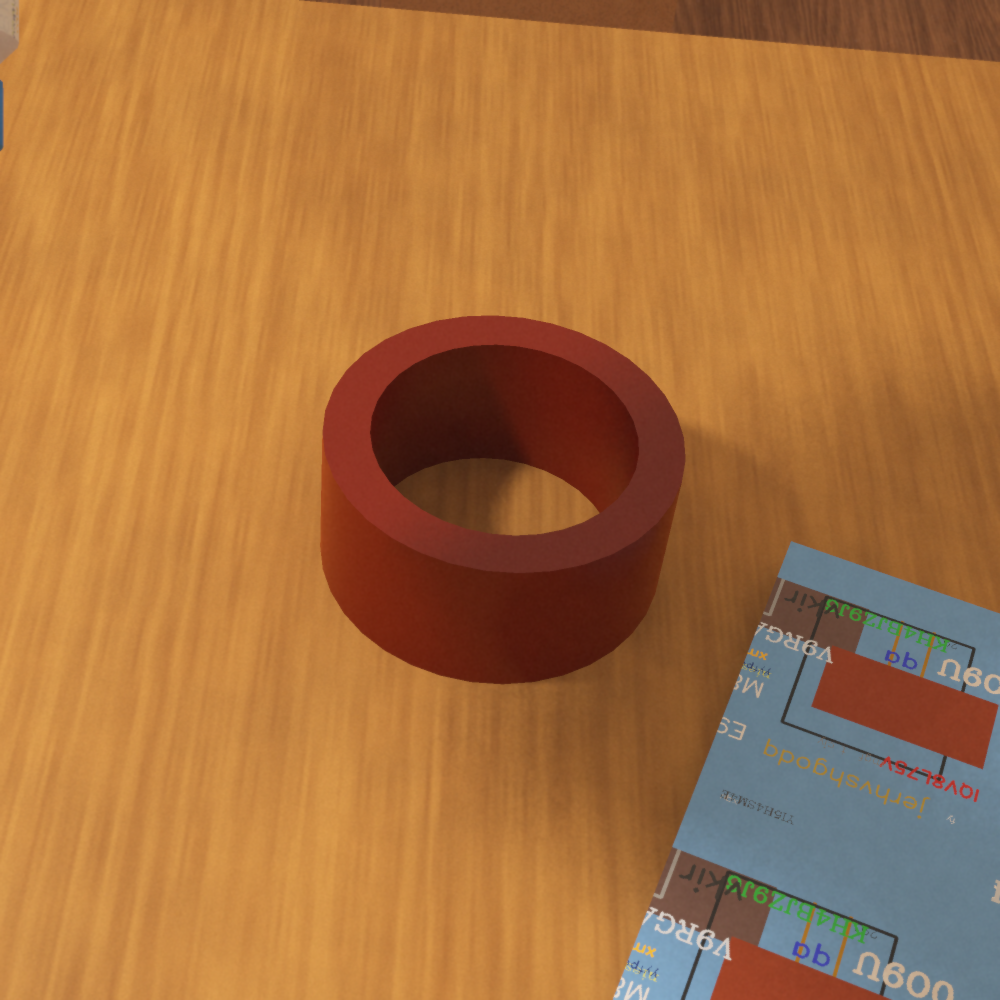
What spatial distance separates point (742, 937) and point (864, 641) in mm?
106

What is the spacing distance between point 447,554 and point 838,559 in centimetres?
12.9

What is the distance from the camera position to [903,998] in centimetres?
41.6

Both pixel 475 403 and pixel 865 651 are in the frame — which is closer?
pixel 865 651

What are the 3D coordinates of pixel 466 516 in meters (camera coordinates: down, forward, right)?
(0.005, 0.529, -0.010)

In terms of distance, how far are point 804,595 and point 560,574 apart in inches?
3.41

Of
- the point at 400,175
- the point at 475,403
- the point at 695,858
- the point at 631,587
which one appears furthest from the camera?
the point at 400,175

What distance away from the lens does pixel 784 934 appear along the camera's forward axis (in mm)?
425

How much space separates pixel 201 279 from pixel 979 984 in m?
0.340

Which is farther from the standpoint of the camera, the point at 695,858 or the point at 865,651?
the point at 865,651

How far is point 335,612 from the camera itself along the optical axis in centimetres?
49.8

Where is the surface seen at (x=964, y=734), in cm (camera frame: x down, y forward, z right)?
(6.4, 47.2, 12.7)

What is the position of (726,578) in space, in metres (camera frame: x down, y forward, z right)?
(0.024, 0.521, 0.068)

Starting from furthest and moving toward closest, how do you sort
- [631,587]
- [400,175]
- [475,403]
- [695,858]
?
1. [400,175]
2. [475,403]
3. [631,587]
4. [695,858]

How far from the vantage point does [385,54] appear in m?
0.699

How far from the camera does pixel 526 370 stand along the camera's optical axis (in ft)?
1.700

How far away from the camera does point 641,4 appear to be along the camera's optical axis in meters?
1.843

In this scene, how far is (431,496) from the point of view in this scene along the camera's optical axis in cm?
53.3

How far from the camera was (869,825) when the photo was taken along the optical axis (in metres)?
0.449

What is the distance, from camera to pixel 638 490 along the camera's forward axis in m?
0.476

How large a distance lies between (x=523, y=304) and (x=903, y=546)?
0.514ft

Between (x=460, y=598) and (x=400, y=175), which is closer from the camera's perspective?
(x=460, y=598)

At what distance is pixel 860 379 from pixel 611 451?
4.68 inches
